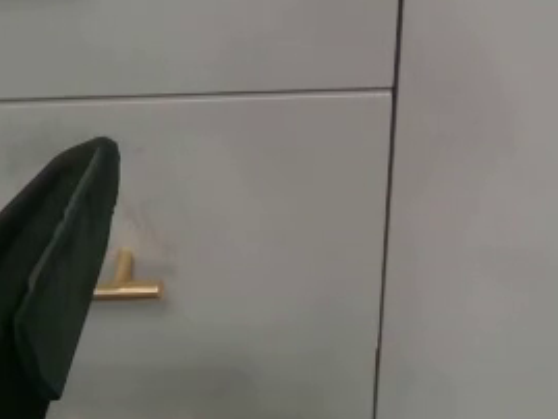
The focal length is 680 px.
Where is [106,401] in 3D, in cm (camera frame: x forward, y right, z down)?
(53.2, -12.9, 14.5)

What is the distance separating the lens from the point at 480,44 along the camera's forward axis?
300 millimetres

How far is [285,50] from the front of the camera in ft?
0.993

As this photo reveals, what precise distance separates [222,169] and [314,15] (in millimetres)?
100

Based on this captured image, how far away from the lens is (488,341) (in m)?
0.480

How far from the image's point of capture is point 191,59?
30.6 cm

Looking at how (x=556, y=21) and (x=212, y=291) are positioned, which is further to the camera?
(x=212, y=291)

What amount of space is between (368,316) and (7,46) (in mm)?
275

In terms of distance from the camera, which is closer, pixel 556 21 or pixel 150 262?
pixel 556 21

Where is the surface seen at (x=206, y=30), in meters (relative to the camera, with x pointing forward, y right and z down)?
(0.296, -0.031, -0.079)

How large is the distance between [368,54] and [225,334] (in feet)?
0.779

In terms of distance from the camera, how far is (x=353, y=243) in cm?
39.8

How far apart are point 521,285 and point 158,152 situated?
0.815 ft

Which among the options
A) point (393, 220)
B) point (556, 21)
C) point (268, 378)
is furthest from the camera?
point (268, 378)

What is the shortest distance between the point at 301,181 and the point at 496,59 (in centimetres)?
11.8

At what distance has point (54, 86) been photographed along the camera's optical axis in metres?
0.316

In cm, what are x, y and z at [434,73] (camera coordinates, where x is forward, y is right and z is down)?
(31.2, 7.4, -6.4)

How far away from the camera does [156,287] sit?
408 millimetres

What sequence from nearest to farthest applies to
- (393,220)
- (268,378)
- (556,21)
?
(556,21), (393,220), (268,378)

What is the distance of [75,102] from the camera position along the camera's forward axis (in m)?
0.324

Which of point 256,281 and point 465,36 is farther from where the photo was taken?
point 256,281

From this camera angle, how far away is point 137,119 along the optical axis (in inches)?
12.97

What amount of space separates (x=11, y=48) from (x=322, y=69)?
0.453ft
